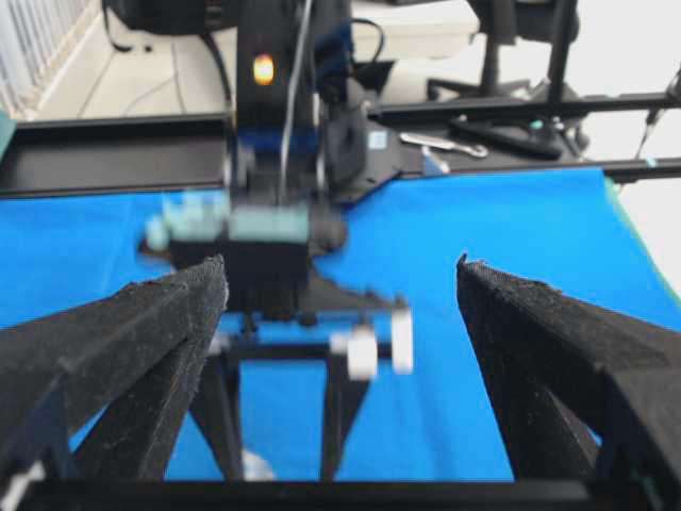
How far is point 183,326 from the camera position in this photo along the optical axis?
13.7 cm

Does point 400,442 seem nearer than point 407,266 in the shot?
Yes

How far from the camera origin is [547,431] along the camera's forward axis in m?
0.13

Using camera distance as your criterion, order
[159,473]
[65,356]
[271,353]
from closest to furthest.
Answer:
[65,356] → [159,473] → [271,353]

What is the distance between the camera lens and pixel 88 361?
97 mm

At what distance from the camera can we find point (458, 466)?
0.47 m

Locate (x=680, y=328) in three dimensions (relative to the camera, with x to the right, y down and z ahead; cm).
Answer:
(29.5, 6.5, 56.5)

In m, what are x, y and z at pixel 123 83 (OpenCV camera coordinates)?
(-0.772, -0.633, 2.553)

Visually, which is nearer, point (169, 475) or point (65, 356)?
point (65, 356)

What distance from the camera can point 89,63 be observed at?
271.2cm

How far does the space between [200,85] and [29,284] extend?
3.229 feet

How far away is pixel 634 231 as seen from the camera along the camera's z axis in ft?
2.22

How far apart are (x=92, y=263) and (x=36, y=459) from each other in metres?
0.61

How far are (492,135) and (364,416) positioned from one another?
48.2 cm

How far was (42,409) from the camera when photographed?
3.53 inches

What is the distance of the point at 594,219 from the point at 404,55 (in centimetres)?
84.3

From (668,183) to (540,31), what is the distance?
1590mm

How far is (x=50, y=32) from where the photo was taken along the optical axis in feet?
8.26

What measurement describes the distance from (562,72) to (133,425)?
2.913ft

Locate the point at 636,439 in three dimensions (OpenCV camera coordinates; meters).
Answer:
(0.040, 0.024, 0.088)

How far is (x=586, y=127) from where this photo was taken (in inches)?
35.14

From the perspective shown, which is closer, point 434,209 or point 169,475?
point 169,475

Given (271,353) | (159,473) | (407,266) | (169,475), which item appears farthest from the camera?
(407,266)
